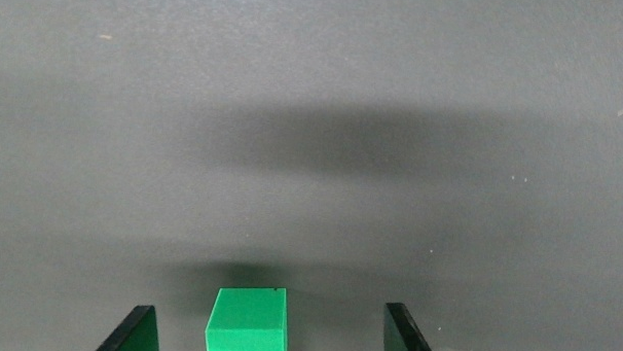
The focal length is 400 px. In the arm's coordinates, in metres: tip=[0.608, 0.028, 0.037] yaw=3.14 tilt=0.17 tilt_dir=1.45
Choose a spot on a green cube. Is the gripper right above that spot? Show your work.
Green cube: at (247, 325)
Going straight down, the gripper lands at: (274, 313)
Gap right in the image: about -0.012 m
Gap up in the image: about -0.003 m
Image right, in the arm's axes = (cos(yaw), sin(yaw)) = (cos(3.14), sin(3.14)) = (-1.000, 0.002)
Image up, in the arm's axes = (-sin(yaw), cos(yaw)) = (-0.002, -1.000)
Move = gap right * image right + gap up * image up = -0.012 * (-1.000, 0.002) + (-0.003) * (-0.002, -1.000) = (0.012, 0.003) m
Target = tip + move = (0.608, 0.028) + (0.012, 0.003) = (0.620, 0.031) m
Distance to move = sqrt(0.012^2 + 0.003^2) = 0.012 m
Lined up (within 0.02 m)? 0.012 < 0.02, so yes
